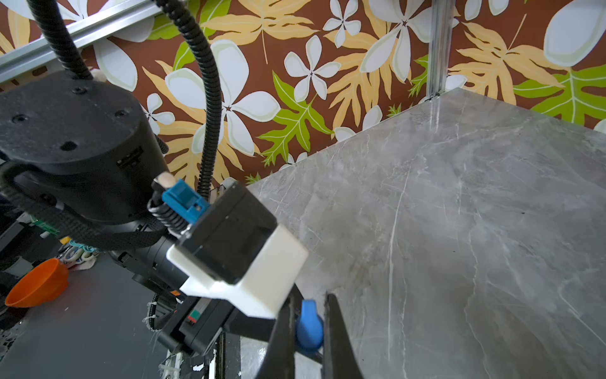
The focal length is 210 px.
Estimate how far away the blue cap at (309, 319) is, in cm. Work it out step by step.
Actual size ≈ 1.8 cm
Endpoints: (309, 299), (309, 351)
Size in the image = 351 - 299 = 52 px
Depth = focal length * actual size / size in the image = 210 * 1.8 / 52 = 7.3 cm
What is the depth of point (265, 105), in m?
0.568
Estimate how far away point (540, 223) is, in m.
0.309
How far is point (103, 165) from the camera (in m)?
0.101
